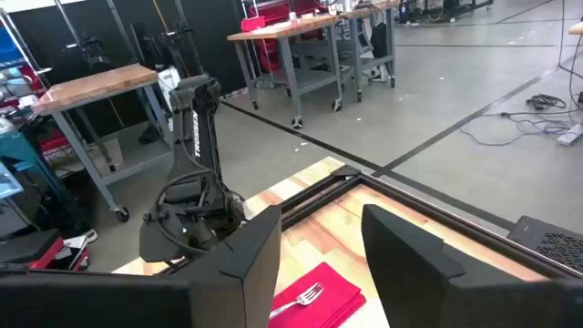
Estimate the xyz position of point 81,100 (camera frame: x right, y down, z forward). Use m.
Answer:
(-1.388, -0.431, 1.918)

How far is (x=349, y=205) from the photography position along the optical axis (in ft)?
2.373

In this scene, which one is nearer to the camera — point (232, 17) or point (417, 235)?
point (417, 235)

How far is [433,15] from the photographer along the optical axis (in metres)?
5.591

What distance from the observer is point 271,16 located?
3.646 meters

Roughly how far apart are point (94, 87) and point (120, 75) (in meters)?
0.376

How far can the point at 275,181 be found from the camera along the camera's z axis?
2.424 m

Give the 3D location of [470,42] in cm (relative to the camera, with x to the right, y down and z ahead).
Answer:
(278.1, -194.3, 458.4)

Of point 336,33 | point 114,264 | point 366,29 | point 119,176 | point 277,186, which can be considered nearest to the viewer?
point 277,186

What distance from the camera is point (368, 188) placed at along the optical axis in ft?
2.523

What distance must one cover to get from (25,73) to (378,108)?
3.925 meters

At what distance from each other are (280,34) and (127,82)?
144.2 cm

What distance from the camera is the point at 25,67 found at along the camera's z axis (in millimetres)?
3238

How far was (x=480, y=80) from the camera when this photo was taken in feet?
10.965

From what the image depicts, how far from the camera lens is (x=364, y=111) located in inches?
129.40

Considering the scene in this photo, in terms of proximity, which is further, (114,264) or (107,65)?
(107,65)

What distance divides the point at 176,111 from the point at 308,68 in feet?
11.337
